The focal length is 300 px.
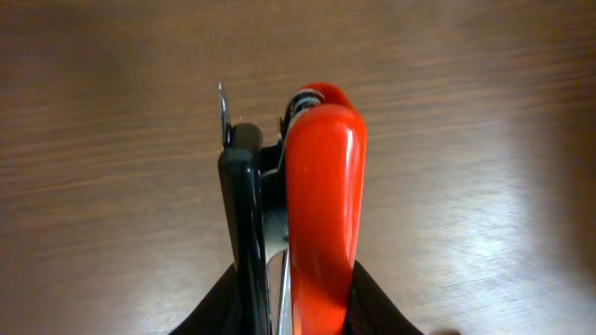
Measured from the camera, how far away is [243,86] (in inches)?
7.42

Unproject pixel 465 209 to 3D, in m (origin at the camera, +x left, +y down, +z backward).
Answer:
(-0.120, 0.030, -0.216)

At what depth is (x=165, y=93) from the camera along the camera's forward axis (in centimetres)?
18.8

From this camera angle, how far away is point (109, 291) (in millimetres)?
224

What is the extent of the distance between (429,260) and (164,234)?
19.5 centimetres

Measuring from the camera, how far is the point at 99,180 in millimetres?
201

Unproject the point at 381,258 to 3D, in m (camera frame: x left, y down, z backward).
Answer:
(-0.061, 0.067, -0.224)

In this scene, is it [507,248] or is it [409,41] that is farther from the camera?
[507,248]

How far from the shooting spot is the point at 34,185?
201mm

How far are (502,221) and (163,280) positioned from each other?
9.99 inches

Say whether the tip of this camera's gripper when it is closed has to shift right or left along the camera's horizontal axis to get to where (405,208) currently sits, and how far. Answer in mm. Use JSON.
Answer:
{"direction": "right", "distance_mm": 77}

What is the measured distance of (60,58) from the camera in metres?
0.180

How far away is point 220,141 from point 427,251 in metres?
0.170

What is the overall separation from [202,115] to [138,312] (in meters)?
0.161

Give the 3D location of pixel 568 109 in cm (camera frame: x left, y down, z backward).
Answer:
(-18.0, -3.9, -19.9)

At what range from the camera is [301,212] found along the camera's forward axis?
0.065 m

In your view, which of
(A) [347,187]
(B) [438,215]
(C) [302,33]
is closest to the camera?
(A) [347,187]

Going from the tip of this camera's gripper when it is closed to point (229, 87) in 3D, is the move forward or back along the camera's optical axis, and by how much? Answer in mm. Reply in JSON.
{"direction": "forward", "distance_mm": 93}

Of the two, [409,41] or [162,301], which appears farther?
[162,301]

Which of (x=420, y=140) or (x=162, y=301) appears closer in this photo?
(x=420, y=140)

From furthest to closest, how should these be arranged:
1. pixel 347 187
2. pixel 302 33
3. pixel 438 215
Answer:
1. pixel 438 215
2. pixel 302 33
3. pixel 347 187

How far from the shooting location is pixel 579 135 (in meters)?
0.204

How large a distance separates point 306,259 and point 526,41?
208 millimetres

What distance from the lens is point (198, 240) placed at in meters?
0.216

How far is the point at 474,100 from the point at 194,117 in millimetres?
182

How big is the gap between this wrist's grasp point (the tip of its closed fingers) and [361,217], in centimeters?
12.8

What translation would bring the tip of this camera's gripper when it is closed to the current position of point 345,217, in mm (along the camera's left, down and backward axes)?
(-11, -23, 29)
